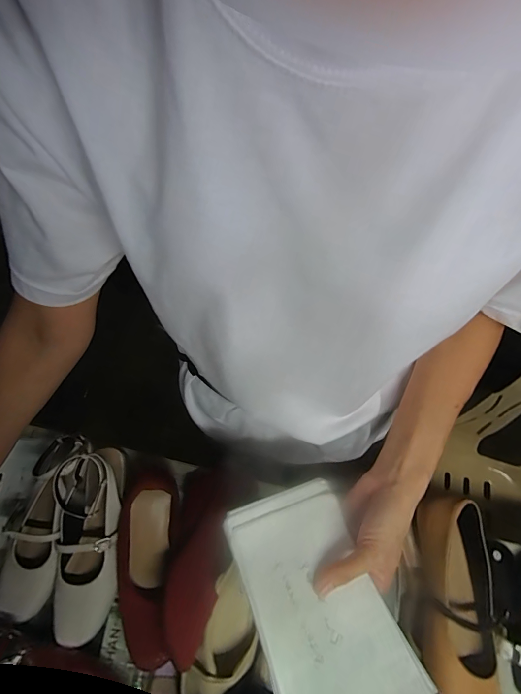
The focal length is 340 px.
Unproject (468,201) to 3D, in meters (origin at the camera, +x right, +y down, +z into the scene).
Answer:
(0.097, -0.068, 0.160)

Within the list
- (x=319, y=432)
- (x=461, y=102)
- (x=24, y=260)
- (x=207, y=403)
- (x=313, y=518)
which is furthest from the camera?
(x=207, y=403)

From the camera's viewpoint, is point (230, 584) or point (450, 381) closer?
point (450, 381)

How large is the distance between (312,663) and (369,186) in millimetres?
333

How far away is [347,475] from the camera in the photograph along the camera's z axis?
56.5 cm

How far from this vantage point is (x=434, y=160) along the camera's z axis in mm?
149

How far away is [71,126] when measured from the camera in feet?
0.590

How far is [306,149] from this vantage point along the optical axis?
0.159 metres

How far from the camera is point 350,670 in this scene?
0.849 feet

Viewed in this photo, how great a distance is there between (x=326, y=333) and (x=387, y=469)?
164 mm

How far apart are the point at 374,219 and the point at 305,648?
12.37 inches

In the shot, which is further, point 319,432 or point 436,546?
point 436,546

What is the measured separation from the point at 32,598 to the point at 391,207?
2.014ft

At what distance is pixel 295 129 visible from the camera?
0.155m

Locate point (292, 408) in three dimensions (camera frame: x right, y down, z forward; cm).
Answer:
(3.2, 6.1, 34.2)

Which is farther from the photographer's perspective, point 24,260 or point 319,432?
point 319,432

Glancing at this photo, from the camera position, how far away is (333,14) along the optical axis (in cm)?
12.5

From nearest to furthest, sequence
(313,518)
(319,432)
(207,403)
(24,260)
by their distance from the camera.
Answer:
(24,260)
(313,518)
(319,432)
(207,403)

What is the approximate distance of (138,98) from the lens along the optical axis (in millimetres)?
163

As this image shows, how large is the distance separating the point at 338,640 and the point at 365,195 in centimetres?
32.2

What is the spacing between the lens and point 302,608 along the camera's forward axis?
0.925 ft

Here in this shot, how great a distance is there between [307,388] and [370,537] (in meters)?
0.135

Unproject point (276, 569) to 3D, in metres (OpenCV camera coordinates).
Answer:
(0.013, 0.189, 0.291)
